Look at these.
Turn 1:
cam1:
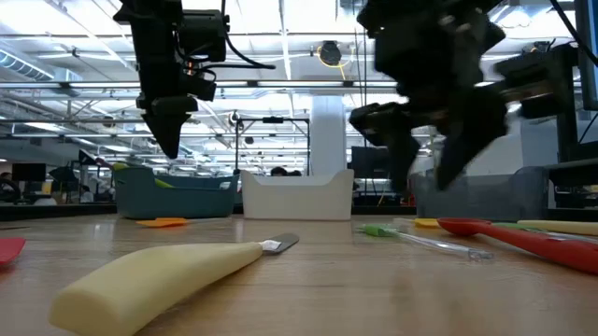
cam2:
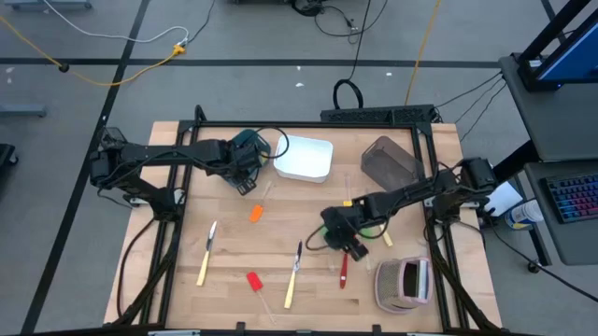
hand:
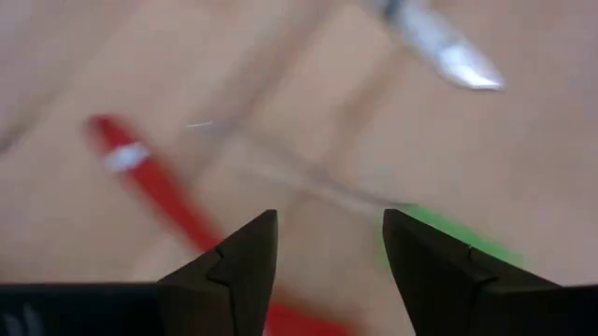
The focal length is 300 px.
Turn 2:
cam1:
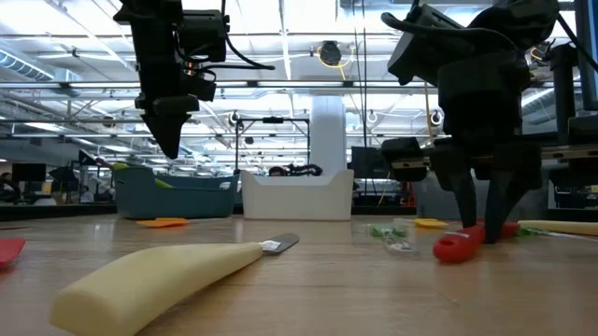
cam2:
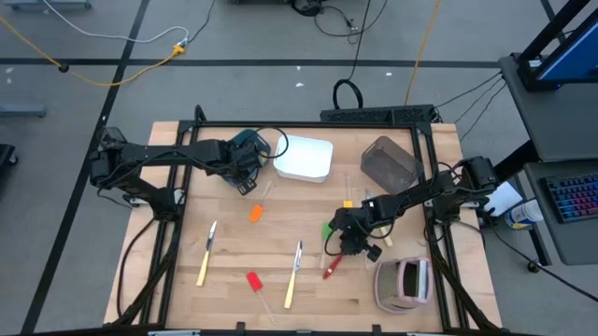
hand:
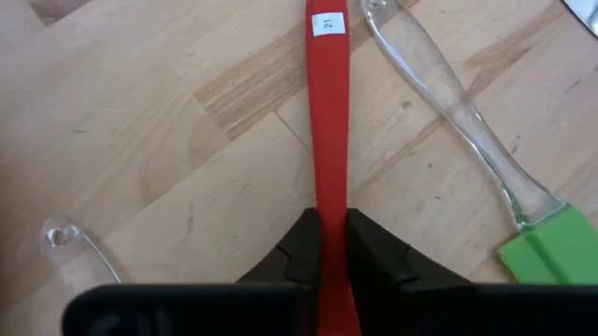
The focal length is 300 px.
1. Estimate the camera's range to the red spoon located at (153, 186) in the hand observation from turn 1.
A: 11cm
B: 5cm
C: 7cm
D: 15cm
D: 15cm
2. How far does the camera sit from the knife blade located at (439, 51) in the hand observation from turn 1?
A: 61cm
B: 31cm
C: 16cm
C: 16cm
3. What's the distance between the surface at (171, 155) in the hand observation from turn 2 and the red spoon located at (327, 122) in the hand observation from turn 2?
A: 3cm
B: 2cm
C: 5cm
C: 5cm
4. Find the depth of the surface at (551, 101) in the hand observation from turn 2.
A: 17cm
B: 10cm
B: 10cm
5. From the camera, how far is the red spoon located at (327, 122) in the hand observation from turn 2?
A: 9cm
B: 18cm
A: 9cm
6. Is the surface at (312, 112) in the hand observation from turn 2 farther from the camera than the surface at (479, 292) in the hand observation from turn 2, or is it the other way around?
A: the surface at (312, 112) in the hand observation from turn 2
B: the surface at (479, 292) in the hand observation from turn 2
A: the surface at (312, 112) in the hand observation from turn 2
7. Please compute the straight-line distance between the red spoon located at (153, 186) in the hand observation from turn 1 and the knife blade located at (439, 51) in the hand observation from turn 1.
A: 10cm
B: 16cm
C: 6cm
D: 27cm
B: 16cm
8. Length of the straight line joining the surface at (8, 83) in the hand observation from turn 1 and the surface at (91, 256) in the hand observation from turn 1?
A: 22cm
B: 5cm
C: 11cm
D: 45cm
C: 11cm
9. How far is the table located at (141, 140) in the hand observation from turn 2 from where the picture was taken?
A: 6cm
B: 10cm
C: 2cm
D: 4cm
B: 10cm
